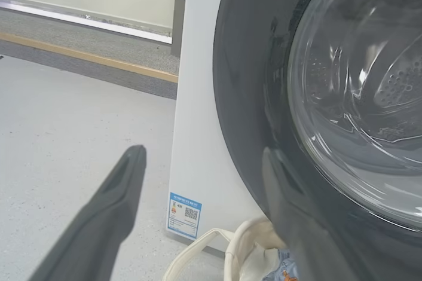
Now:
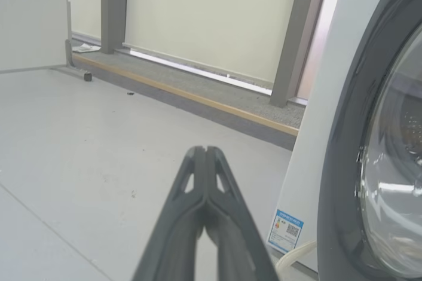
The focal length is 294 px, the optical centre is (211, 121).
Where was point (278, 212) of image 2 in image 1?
[172, 196]
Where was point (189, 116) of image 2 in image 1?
[77, 79]
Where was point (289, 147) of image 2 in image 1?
hidden
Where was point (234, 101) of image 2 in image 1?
[129, 56]
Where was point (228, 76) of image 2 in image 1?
[120, 24]
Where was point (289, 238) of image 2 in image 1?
[189, 222]
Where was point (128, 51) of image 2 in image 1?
out of view
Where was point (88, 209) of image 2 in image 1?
out of view
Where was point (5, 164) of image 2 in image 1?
out of view
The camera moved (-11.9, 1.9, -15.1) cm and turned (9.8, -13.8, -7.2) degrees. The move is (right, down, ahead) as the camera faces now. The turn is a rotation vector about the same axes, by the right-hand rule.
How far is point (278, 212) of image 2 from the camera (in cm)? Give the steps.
Same point in image 1: (172, 196)
Lens distortion: small
Corrected for the turn = (172, 196) rotated by (-9.8, 13.8, 7.2) degrees = (230, 251)
Shift in x = 230 - 278 = -48 px
Pixels from centre = 230 - 211 = 19 px
Depth = (focal length * move right - pixels from centre * move ahead) / shift = (294 * (-11.9) - 19 * (-15.1)) / (-48) = (-3498.6 - (-286.9)) / (-48) = -3211.7 / (-48) = 66.9 cm
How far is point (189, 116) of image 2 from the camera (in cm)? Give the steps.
Same point in image 1: (77, 79)
Lens distortion: small
Corrected for the turn = (77, 79) rotated by (-9.8, 13.8, 7.2) degrees = (159, 120)
Shift in x = 159 - 189 = -30 px
Pixels from centre = 159 - 211 = -52 px
Depth = (focal length * move right - pixels from centre * move ahead) / shift = (294 * (-11.9) - (-52) * (-15.1)) / (-30) = (-3498.6 - 785.2) / (-30) = -4283.8 / (-30) = 142.8 cm
